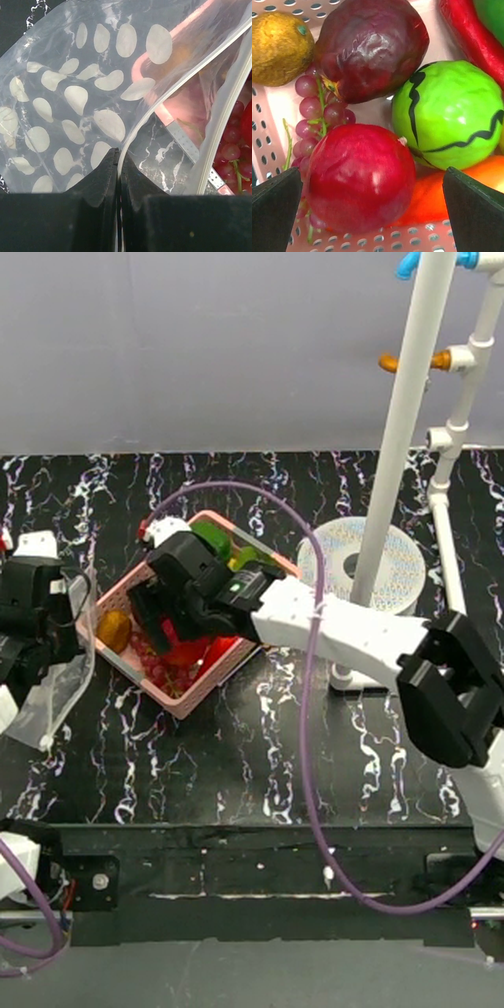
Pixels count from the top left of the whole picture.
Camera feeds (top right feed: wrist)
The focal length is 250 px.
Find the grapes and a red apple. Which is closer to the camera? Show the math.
Grapes: at (314, 109), depth: about 20.6 cm
Red apple: at (360, 178), depth: about 13.5 cm
Depths: 13.5 < 20.6
Answer: red apple
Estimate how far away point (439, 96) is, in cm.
15.2
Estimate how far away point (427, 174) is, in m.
0.206
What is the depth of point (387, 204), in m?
0.142
